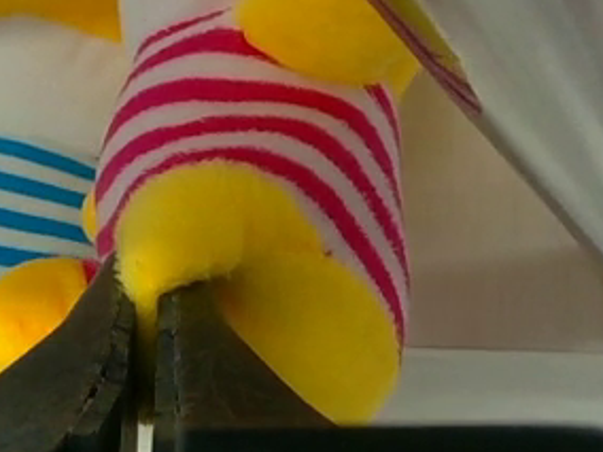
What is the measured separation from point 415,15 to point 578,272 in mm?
162

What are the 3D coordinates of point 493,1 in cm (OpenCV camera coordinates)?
(2.0, -2.4, 9.1)

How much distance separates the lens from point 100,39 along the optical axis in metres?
0.262

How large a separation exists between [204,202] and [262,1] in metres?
0.048

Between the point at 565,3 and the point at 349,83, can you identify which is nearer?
the point at 565,3

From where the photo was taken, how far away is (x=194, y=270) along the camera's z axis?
0.401 feet

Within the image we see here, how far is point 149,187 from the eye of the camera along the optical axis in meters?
0.133

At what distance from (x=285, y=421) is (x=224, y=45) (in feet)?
0.318

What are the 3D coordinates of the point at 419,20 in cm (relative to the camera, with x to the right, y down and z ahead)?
(1.3, -2.3, 9.4)

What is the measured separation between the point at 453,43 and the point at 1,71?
0.664 feet

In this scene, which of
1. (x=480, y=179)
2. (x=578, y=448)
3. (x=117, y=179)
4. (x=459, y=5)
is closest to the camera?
(x=578, y=448)

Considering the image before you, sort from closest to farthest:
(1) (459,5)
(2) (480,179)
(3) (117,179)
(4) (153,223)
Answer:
(1) (459,5) < (4) (153,223) < (3) (117,179) < (2) (480,179)

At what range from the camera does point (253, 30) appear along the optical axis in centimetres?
15.6

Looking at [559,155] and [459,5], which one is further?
[559,155]

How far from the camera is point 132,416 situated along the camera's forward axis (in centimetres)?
8.3

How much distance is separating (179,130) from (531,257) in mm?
131

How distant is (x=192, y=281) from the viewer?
0.405 feet

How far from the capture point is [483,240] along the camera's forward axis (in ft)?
0.832

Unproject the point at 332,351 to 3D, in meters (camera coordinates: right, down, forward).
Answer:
(0.004, 0.020, 0.136)

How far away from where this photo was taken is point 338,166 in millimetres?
150

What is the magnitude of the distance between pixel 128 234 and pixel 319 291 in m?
0.032

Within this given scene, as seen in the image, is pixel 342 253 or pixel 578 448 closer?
pixel 578 448

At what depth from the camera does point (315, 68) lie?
15.5cm
